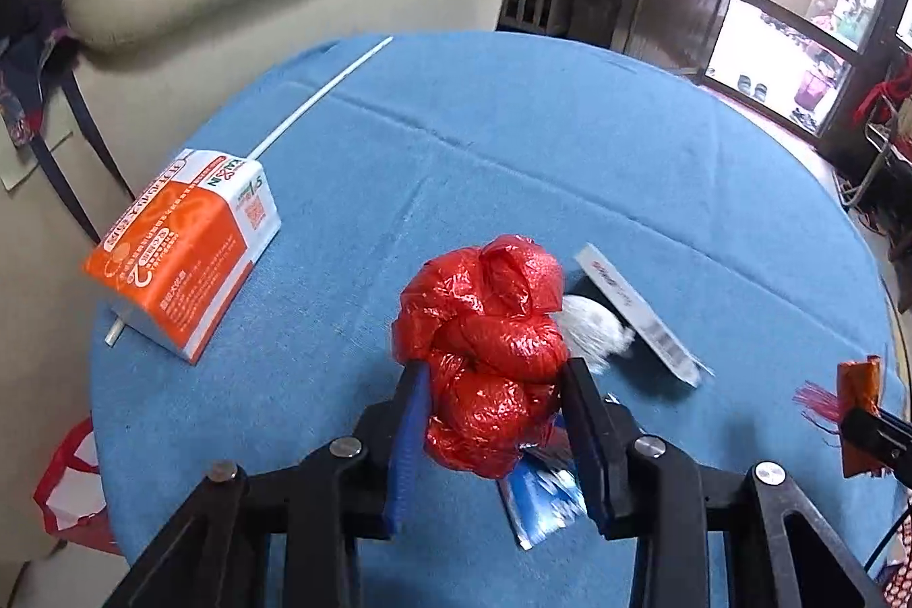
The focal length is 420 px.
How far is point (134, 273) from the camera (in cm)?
17.1
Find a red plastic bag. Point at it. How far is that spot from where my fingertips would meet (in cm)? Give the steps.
Where the fingertips would meet: pixel (490, 372), depth ≈ 13.1 cm
Red plastic bag: pixel (475, 311), depth ≈ 12.5 cm
Forward = object depth - fingertip depth = 12.5 - 13.1 = -0.6 cm
Right of the fingertips ≈ -0.5 cm
Down from the fingertips ≈ -2.1 cm
Total distance = √(forward² + right² + down²) = √((-0.6)² + (-0.5)² + (-2.1)²) = 2.2 cm
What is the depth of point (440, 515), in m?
0.186
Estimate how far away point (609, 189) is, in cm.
37.3
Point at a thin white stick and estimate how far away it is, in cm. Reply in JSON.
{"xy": [389, 40], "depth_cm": 56.4}
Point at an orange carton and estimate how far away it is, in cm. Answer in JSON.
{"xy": [175, 259], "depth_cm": 18.6}
